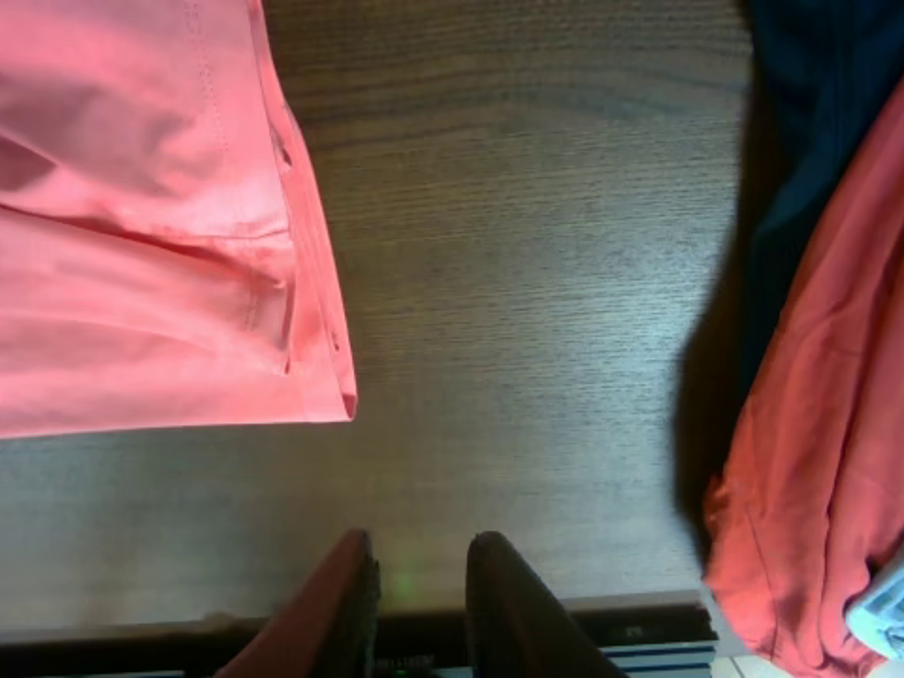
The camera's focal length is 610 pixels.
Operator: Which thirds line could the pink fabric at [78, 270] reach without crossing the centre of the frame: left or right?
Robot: Left
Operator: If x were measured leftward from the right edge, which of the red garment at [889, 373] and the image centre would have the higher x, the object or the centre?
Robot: The centre
